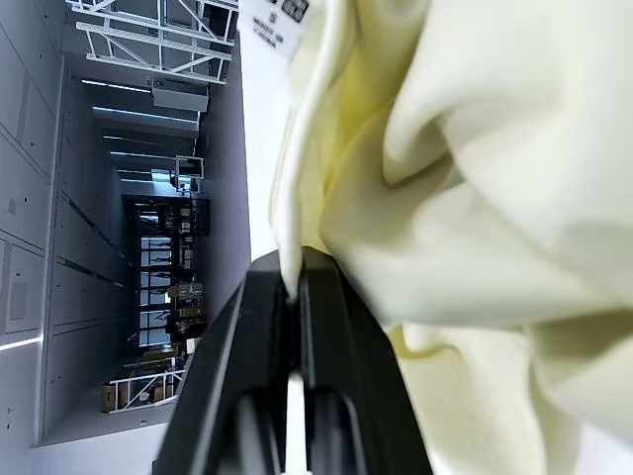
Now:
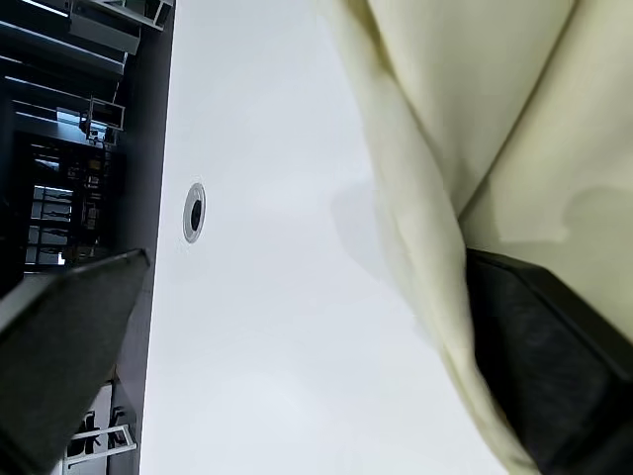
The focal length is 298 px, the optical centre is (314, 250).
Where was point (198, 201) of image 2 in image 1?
hidden
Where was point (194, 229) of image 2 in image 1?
hidden
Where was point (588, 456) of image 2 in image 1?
on the gripper
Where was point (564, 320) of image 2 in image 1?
on the gripper
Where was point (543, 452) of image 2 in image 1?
on the gripper
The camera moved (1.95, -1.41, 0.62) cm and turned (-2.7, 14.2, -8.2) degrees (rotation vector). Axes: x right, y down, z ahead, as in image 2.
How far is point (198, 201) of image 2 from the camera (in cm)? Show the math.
Match in image 1: hidden, so can't triangulate
Depth by eye ≈ 32.3 cm
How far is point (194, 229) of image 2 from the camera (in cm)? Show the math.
Match in image 1: hidden, so can't triangulate
Depth by eye ≈ 32.5 cm
